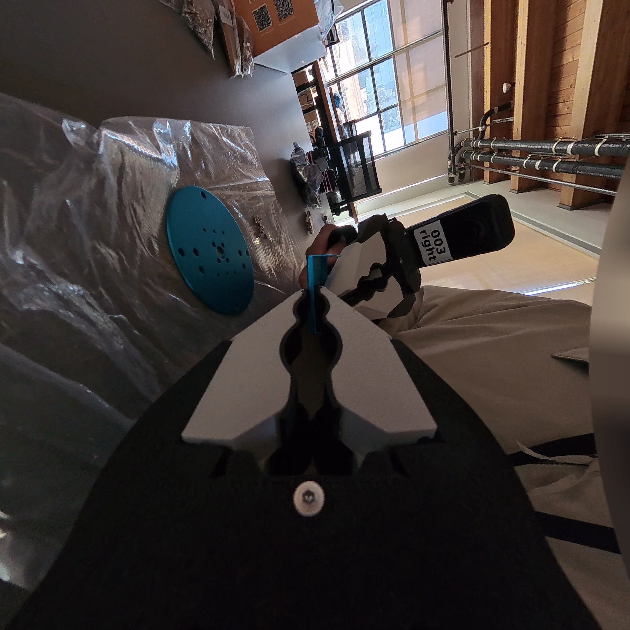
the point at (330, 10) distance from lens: 41.7 centimetres
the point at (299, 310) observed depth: 11.7 centimetres
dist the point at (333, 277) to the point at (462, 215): 13.6 centimetres
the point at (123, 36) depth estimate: 12.8 centimetres
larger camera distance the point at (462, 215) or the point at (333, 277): the point at (462, 215)
